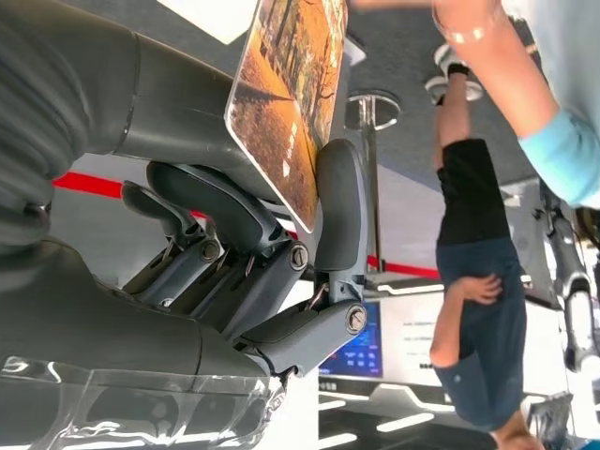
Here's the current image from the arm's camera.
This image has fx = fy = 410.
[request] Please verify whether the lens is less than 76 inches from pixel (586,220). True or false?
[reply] true
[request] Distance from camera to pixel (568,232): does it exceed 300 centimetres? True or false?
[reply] false
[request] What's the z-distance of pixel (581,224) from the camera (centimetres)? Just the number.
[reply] 144.6
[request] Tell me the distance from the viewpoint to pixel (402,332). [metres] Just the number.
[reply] 7.094
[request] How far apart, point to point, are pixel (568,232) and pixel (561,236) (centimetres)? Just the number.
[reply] 3.1
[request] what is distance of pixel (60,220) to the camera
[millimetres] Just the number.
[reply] 3473
